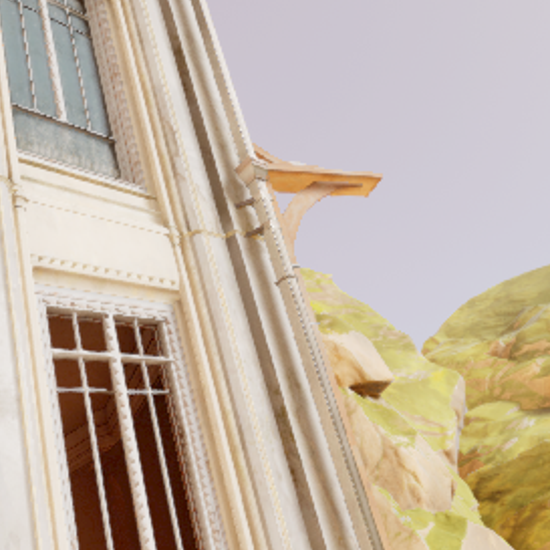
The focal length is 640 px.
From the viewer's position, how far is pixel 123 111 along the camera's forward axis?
6041mm

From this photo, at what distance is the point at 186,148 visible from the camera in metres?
5.91

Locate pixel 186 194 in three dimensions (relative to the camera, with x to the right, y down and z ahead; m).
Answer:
(-0.75, -0.67, 5.59)

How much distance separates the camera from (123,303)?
4.77 metres

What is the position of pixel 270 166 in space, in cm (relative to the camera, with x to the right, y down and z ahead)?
(-3, -113, 688)

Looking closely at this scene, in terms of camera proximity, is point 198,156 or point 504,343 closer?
point 198,156

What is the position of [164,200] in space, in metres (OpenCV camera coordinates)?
(-0.93, -0.61, 5.52)

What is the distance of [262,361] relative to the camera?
5.05 m

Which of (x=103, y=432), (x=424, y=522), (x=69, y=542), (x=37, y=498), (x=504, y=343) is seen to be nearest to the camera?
(x=37, y=498)

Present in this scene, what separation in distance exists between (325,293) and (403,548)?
12059 mm

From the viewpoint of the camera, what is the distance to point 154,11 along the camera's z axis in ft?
22.3

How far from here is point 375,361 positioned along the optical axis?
11853 millimetres

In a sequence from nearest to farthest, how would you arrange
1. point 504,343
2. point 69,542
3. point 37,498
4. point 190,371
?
1. point 37,498
2. point 69,542
3. point 190,371
4. point 504,343

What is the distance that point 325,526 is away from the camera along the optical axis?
4458 mm

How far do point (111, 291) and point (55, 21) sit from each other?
3.10 m

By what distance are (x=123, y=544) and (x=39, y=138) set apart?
16.3 feet

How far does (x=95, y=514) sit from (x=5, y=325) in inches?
216

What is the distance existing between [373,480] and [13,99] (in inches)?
291

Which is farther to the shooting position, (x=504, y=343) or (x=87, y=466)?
(x=504, y=343)

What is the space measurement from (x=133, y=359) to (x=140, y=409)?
2.86 m

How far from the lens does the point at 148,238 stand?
5171 millimetres

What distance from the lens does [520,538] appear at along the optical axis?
10.0 metres

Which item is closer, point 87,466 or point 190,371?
point 190,371
